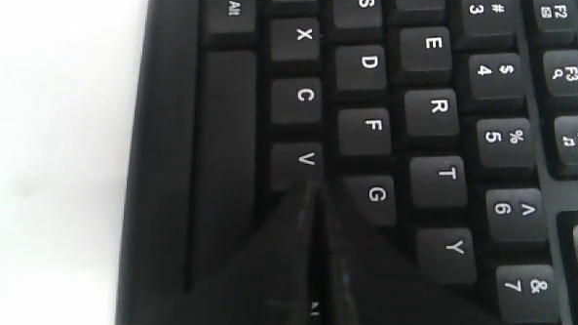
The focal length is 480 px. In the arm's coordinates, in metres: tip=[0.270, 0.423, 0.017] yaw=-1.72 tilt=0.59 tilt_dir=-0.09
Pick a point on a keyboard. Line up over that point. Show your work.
Keyboard: pixel (412, 48)
Going straight down, the gripper lands at: (317, 240)
Error right in the image ≈ 0.027 m
Error up in the image ≈ 0.056 m
Image right, in the arm's axes = (cos(yaw), sin(yaw)) = (cos(-1.72), sin(-1.72)) = (-0.149, -0.989)
Image up, in the arm's axes = (-sin(yaw), cos(yaw)) = (0.989, -0.149)
Move = error right × image right + error up × image up = 0.027 × (-0.149, -0.989) + 0.056 × (0.989, -0.149) = (0.051, -0.035) m
Goal = tip + move = (0.270, 0.423) + (0.051, -0.035) = (0.321, 0.388) m
Distance to move = √(0.051² + (-0.035)²) = 0.062 m
Lined up to begin with (within 0.02 m)? 0.062 ≥ 0.02, so no
